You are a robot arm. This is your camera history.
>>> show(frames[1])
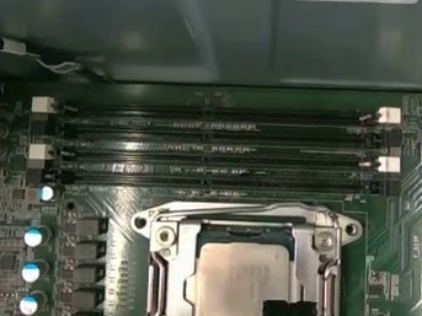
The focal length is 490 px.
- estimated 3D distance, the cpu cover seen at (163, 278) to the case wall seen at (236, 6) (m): 0.131
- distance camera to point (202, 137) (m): 0.221
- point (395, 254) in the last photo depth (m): 0.212
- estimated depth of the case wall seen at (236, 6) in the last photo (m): 0.127
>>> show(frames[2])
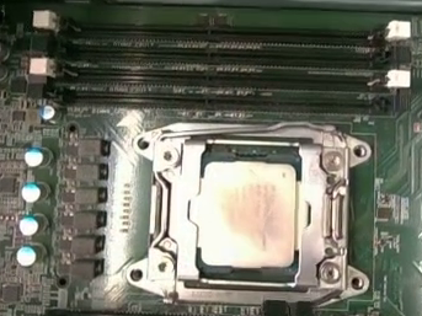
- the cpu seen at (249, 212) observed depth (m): 0.203
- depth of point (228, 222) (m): 0.204
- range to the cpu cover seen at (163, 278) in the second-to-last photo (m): 0.216
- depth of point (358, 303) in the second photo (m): 0.204
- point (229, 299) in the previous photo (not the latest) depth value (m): 0.210
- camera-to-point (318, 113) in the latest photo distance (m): 0.209
